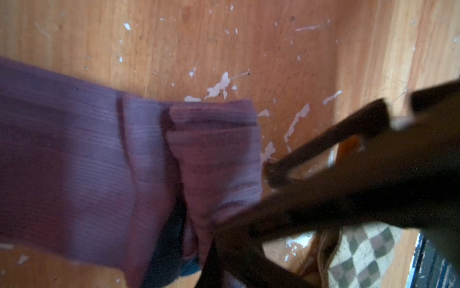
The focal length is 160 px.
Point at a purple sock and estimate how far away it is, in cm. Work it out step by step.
Position in the image: (74, 162)
Opposite edges: (105, 266), (135, 96)
Span in pixels = sqrt((135 - 105)^2 + (266 - 96)^2) = 173 px
Physical span ≈ 9.8 cm
Depth = focal length * physical span / span in pixels = 160 * 9.8 / 173 = 9.1 cm
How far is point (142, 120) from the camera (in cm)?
8.9
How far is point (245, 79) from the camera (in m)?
0.11
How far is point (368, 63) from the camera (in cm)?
13.2
